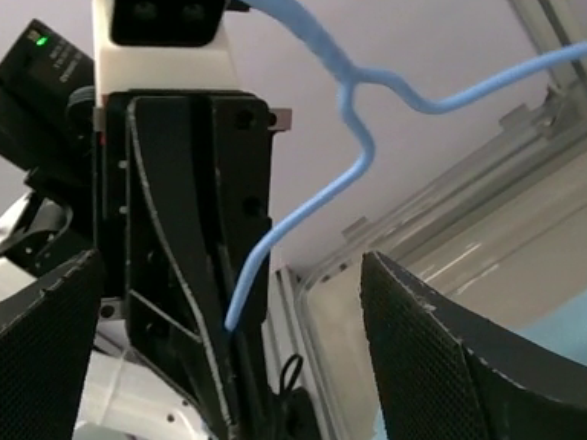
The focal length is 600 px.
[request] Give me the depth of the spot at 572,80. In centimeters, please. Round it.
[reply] 64
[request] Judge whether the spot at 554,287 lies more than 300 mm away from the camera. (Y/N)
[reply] Y.
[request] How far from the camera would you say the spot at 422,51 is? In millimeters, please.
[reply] 681
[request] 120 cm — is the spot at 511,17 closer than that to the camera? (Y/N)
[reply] Y.
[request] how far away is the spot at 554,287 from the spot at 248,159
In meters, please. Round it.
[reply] 0.50
